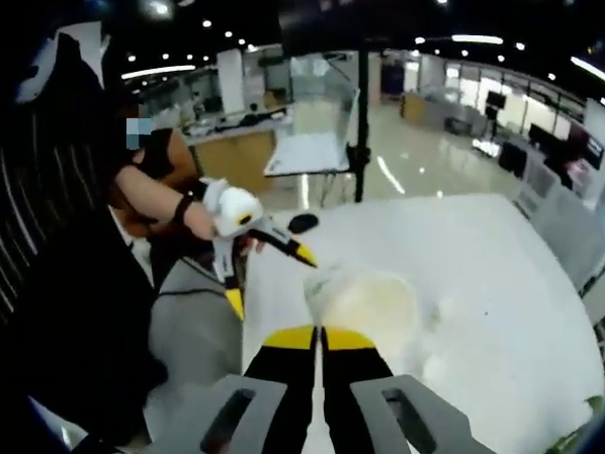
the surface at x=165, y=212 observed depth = 34.6 centimeters
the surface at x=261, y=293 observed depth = 49.4 centimeters
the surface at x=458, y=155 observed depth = 319.6 centimeters
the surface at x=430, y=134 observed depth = 390.5 centimeters
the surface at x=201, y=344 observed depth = 34.9 centimeters
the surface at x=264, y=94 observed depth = 517.2 centimeters
